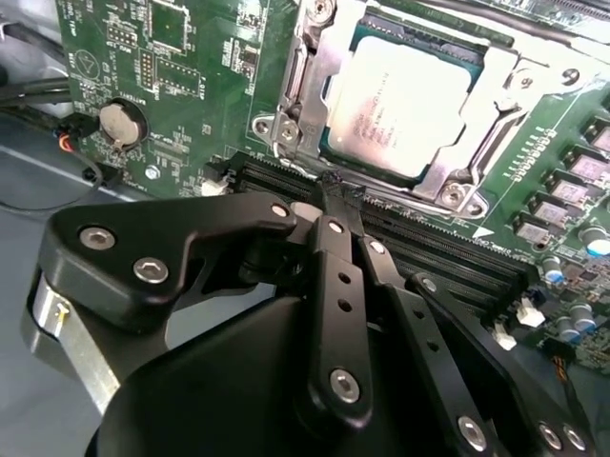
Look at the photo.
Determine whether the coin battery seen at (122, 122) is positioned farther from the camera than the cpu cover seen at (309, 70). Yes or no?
yes
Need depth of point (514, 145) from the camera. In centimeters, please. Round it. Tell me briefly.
Approximately 13cm.
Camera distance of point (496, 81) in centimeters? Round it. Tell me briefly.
12cm, roughly.
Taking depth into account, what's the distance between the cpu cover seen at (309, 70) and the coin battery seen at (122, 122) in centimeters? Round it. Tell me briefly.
Best guess: 9cm.
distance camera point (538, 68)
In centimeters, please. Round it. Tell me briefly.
12cm or so.
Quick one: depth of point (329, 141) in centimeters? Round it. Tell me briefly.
Maybe 15cm.
